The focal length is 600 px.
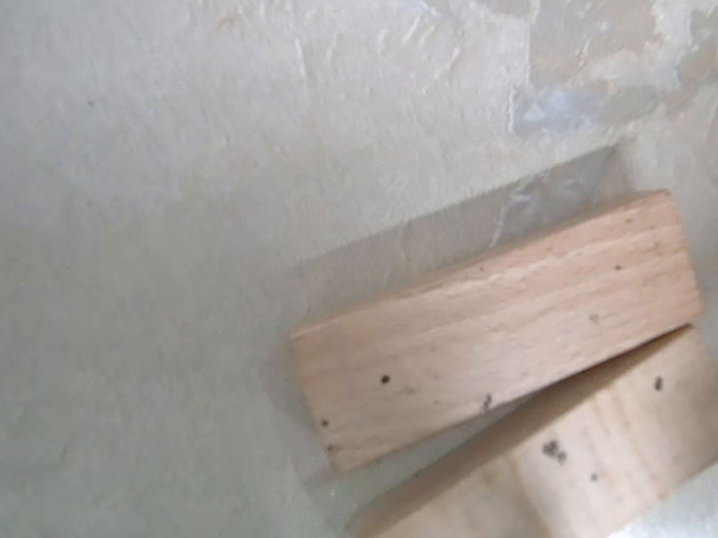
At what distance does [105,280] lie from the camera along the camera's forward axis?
0.387ft

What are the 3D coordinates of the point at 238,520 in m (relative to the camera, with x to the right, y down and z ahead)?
(-0.023, 0.046, 0.121)

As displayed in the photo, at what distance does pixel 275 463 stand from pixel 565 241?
0.069 metres

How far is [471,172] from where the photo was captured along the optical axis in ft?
0.390

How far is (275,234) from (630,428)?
76 mm

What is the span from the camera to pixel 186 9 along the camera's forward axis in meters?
0.115

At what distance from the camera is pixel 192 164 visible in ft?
0.384

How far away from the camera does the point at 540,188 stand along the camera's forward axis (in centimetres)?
11.9

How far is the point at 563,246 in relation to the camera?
10.5 cm

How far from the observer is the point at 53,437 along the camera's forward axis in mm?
119

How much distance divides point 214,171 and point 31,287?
1.49 inches

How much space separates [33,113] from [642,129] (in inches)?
4.64

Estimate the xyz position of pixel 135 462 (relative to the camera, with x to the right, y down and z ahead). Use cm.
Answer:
(-4.1, 3.4, 12.0)

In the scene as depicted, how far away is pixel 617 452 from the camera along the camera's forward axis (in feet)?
0.356

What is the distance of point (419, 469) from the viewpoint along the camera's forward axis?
0.122 meters

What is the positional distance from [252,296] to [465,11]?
6.7cm

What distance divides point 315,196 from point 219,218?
18 mm

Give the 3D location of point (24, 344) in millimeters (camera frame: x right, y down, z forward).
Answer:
(-60, 13, 118)
